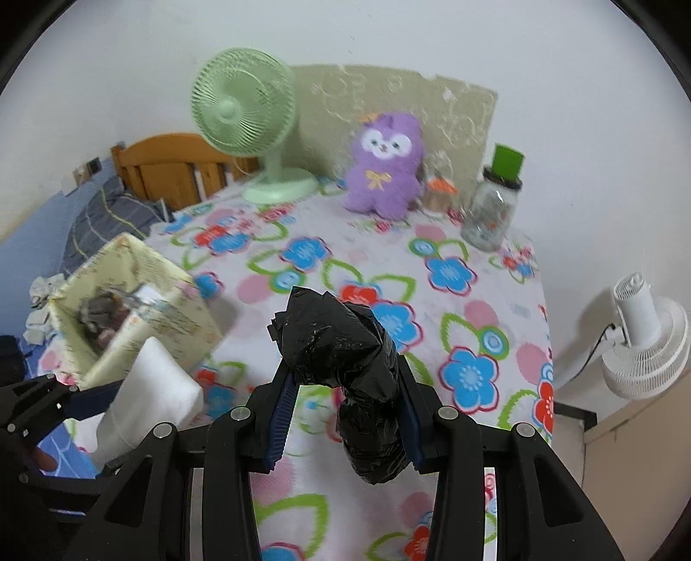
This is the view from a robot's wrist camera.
is pixel (x=307, y=119) closer than 30 centimetres to the camera
Yes or no?
No.
How far do you reckon pixel (x=545, y=261) is from pixel (x=388, y=515)?
62.2 centimetres.
Roughly how far is pixel (x=307, y=119) from pixel (x=467, y=101) in the actual scene?
35.9 centimetres.
please estimate depth for pixel (x=467, y=101)
36.8 centimetres.
Which of these two is further from the camera: pixel (x=455, y=125), pixel (x=388, y=515)?
Pixel (x=455, y=125).
Determine whether pixel (x=545, y=261) is positioned farther from the camera than pixel (x=369, y=430). Yes or no?
Yes.
Find the distance between pixel (x=281, y=206) and the camera.
50.1 centimetres.
distance pixel (x=455, y=125) and pixel (x=369, y=430)
54.7 centimetres.
